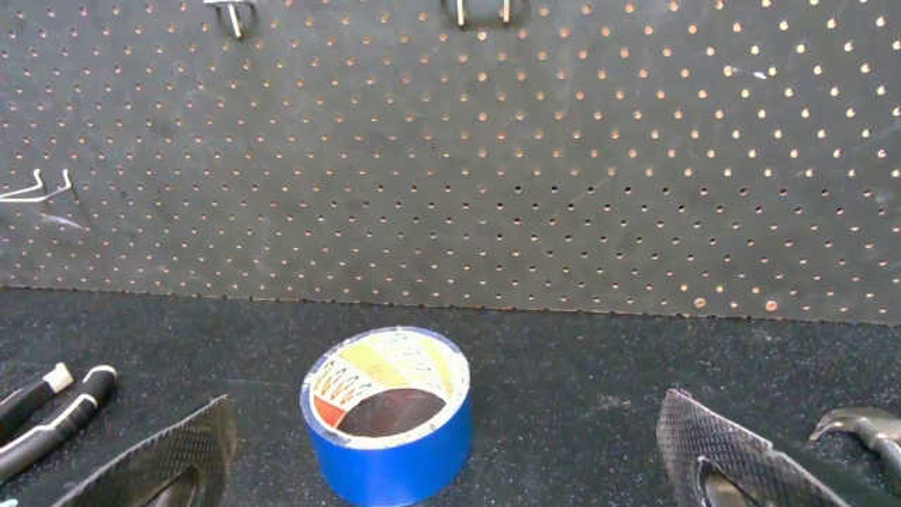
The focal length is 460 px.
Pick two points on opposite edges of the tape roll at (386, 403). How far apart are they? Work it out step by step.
True size ~ 8.9 cm
Edge pixels: (304, 416), (470, 416)
Size in the image = 470 - 304 = 166 px
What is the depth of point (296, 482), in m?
0.256
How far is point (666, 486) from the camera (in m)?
0.243
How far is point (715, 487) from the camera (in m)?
0.080
